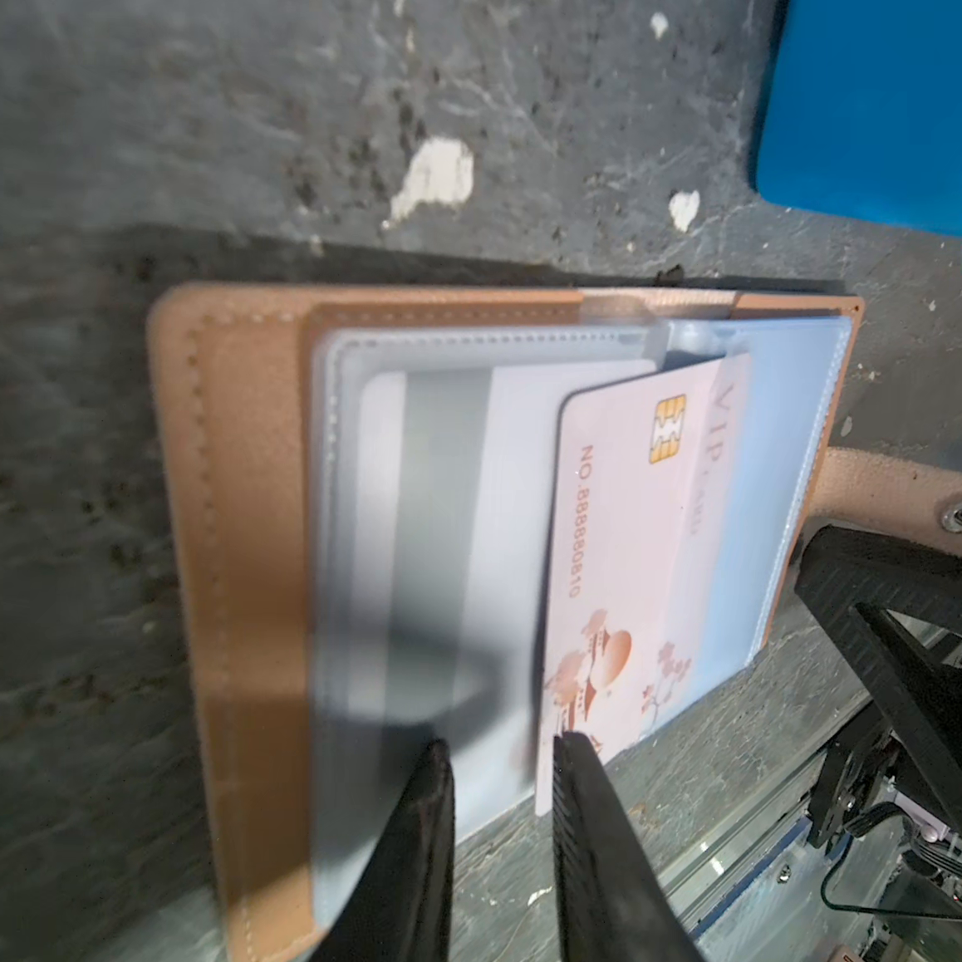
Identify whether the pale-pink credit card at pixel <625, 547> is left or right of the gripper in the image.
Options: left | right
right
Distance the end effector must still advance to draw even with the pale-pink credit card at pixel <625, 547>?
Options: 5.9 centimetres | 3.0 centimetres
3.0 centimetres
